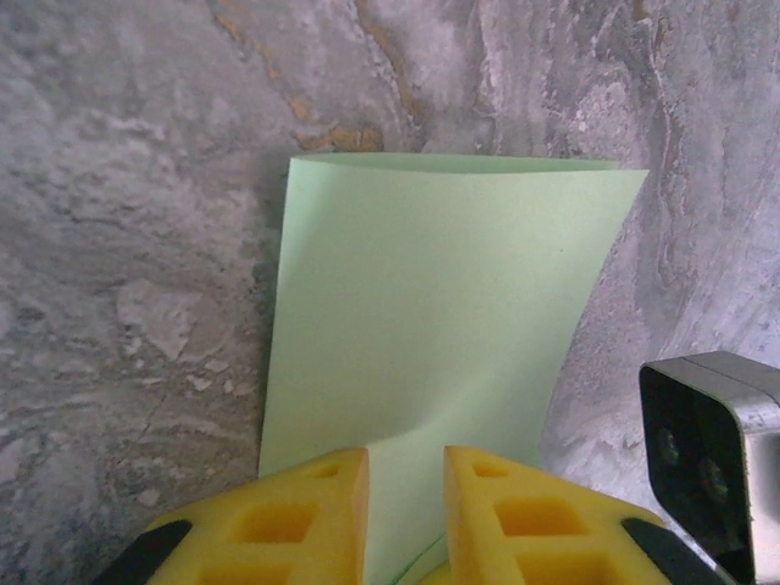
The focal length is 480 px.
How should the jaws travel relative to themselves to get to the paper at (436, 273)?
Estimate: 6 mm to the right, 38 mm up and 11 mm forward.
